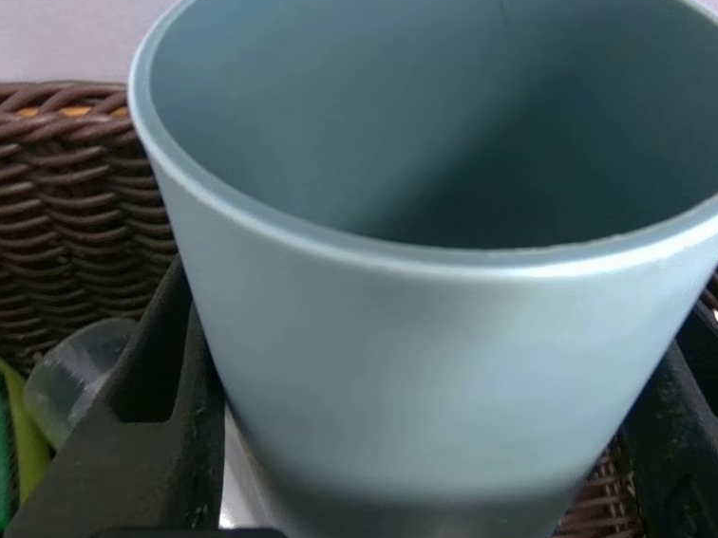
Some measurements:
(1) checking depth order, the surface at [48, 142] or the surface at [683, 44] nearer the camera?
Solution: the surface at [683, 44]
